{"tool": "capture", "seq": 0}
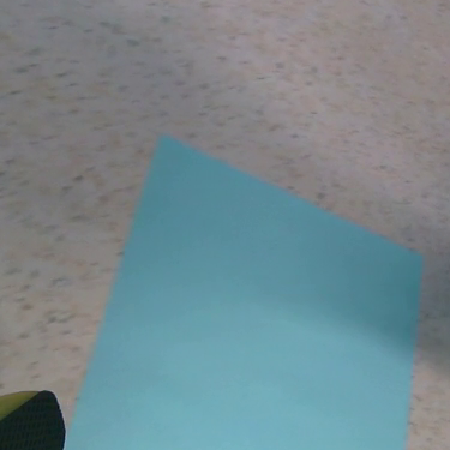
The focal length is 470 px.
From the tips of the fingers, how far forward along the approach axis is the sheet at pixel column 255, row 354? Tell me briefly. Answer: Around 12.1 cm to go.
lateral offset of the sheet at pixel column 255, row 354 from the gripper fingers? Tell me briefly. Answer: 1.6 cm to the left, roughly.
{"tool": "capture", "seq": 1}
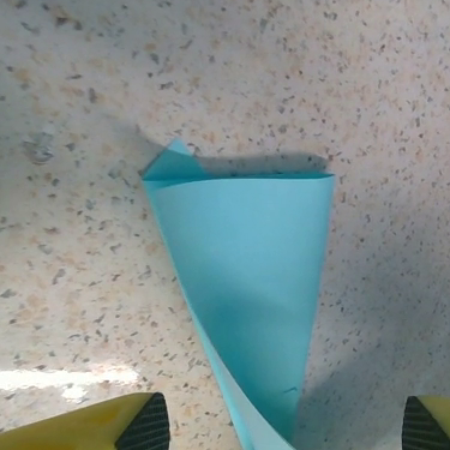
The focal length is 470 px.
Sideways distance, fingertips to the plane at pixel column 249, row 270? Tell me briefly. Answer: 1.4 cm to the left, roughly.
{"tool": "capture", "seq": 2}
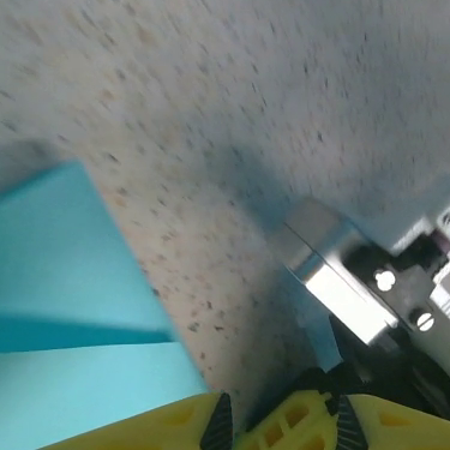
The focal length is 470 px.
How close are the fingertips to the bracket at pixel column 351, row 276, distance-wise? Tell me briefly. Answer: Something like 5.2 cm.
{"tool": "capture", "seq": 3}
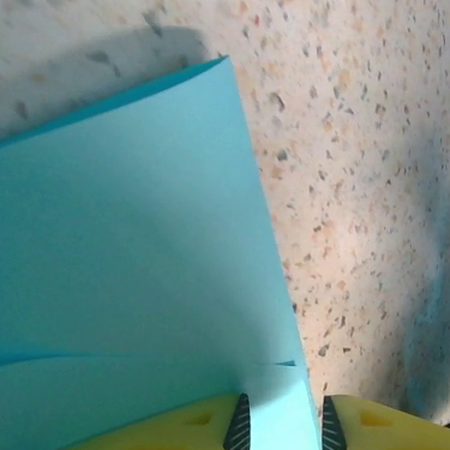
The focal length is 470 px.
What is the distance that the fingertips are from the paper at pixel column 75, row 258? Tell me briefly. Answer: Looks like 5.2 cm.
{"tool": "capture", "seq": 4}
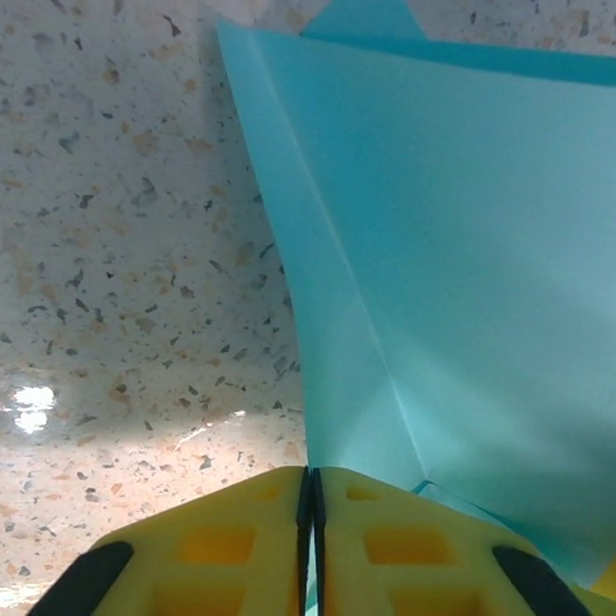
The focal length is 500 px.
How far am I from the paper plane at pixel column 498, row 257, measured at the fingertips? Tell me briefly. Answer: approx 6.4 cm
